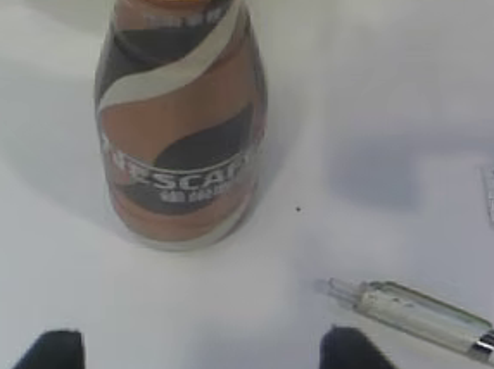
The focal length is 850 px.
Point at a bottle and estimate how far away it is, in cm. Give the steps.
Location: (178, 75)
Endpoints: (108, 40), (253, 29)
Span in the image = √((253 - 108)² + (40 - 29)²) = 145 px
Real span ≈ 4.1 cm
Depth = focal length × real span / span in the image = 850 × 4.1 / 145 = 24.0 cm
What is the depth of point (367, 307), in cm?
31.1
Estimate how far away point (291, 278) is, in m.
0.323
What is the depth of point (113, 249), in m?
0.329
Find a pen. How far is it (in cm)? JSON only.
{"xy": [386, 302], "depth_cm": 31.0}
